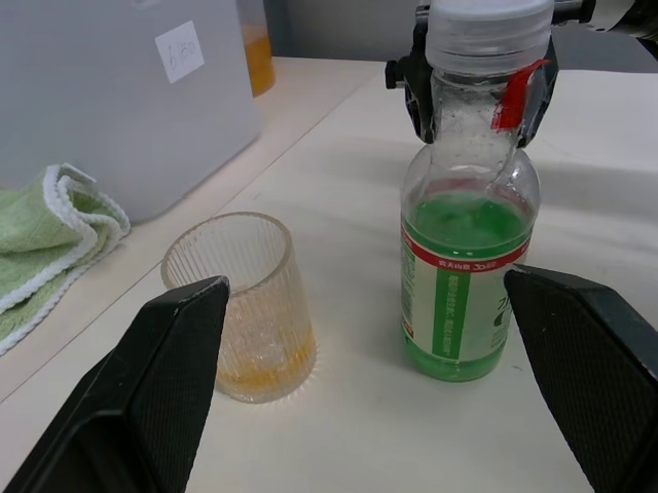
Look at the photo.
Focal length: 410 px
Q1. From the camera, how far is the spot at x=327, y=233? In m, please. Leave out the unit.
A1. 0.353

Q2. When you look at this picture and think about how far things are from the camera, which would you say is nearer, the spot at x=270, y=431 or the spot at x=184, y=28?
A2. spot at x=270, y=431

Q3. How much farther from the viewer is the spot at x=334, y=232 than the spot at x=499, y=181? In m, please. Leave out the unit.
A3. 0.185

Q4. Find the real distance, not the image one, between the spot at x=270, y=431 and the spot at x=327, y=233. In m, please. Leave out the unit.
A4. 0.174

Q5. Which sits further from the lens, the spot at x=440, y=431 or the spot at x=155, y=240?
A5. spot at x=155, y=240

